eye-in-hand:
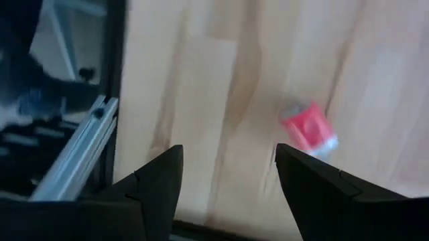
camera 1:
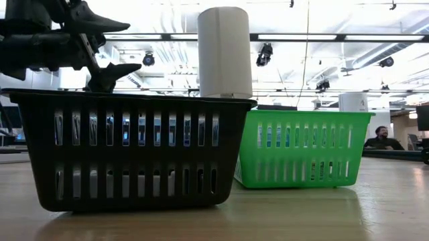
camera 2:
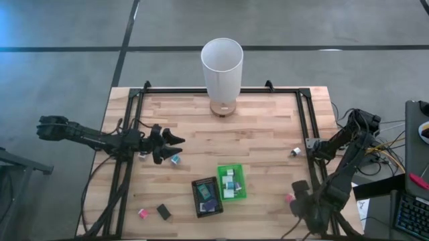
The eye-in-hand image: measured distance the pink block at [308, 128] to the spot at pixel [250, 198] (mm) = 87
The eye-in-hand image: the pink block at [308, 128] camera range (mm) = 155
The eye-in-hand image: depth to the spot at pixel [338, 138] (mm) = 181
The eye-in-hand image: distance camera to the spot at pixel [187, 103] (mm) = 193
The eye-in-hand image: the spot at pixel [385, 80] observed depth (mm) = 168
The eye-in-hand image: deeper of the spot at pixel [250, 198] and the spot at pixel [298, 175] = spot at pixel [250, 198]
